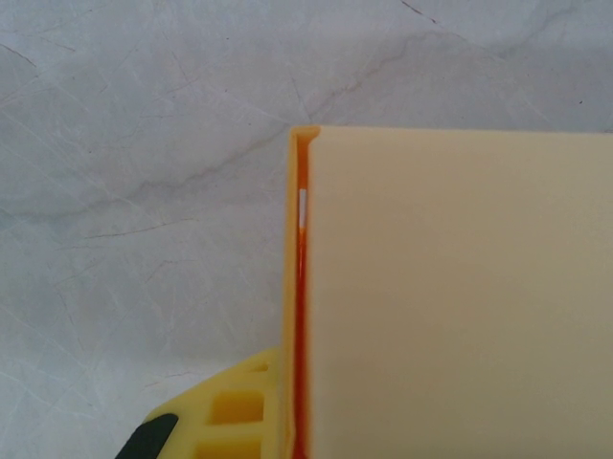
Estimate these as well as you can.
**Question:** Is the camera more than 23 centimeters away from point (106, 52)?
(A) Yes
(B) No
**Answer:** B

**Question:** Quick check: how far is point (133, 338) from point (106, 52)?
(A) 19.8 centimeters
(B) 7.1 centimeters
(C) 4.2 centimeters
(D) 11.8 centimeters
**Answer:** D

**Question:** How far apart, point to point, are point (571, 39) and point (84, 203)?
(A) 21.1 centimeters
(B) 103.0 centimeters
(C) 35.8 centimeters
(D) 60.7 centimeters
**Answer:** A

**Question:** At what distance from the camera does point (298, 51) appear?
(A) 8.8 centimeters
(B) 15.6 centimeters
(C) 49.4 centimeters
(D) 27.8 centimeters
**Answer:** B

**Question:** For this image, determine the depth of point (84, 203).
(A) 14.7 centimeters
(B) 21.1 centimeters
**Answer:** A

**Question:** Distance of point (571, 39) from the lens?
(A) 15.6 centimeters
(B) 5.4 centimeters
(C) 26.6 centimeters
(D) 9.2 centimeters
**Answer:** A

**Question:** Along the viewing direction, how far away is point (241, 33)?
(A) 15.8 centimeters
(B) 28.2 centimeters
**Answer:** A

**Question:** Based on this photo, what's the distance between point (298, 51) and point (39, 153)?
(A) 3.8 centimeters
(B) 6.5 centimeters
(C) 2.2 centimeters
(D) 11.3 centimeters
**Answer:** D

